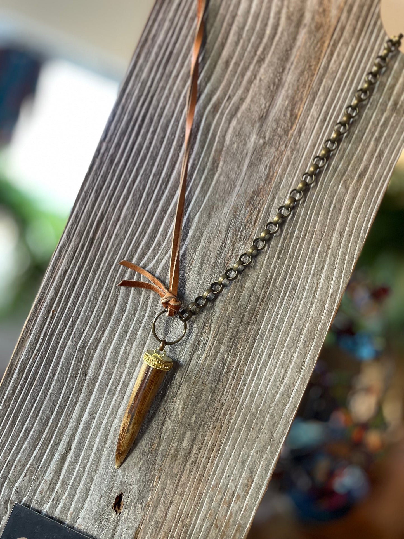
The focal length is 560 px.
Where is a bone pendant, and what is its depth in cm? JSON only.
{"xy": [141, 400], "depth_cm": 24.2}
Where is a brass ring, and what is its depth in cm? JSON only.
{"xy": [162, 339], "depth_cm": 24.9}
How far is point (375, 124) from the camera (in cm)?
26.0
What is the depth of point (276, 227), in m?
0.254
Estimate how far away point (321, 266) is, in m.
0.252
